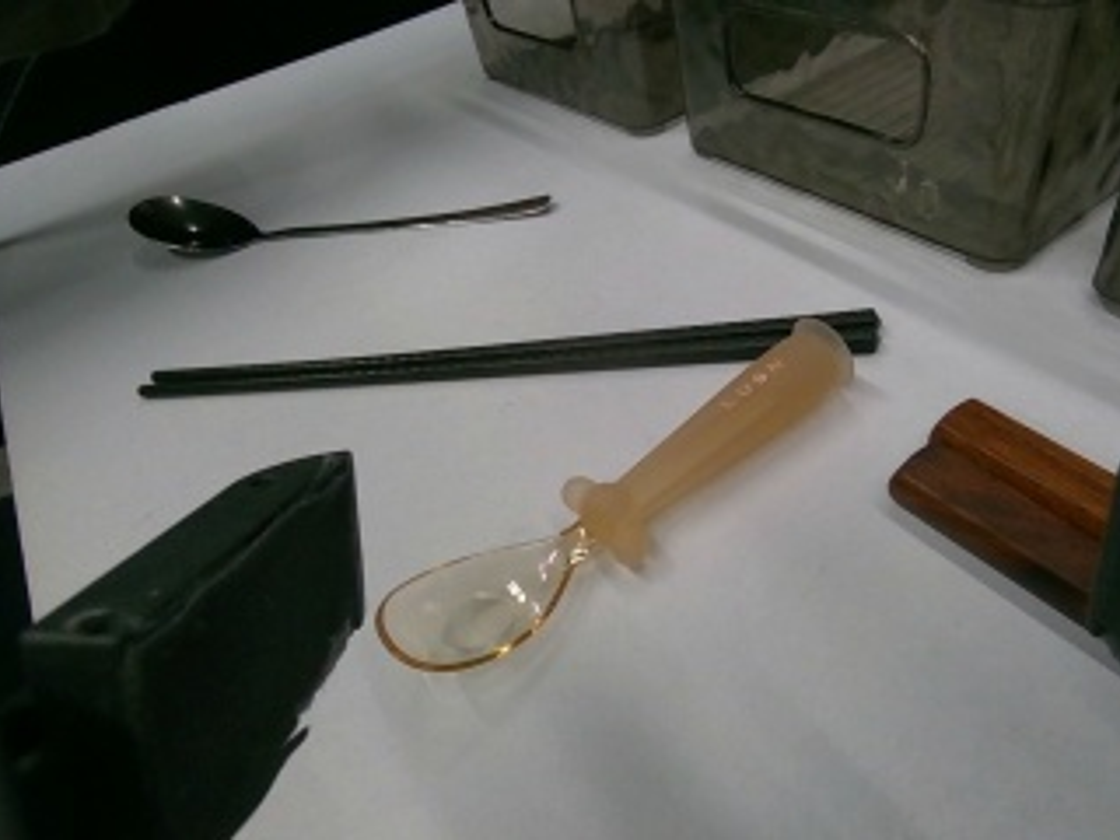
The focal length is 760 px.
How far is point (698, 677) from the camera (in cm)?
15.2
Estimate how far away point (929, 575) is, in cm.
15.8
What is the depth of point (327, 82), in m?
0.468
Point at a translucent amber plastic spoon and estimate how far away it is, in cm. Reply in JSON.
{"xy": [474, 603], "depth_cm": 17.4}
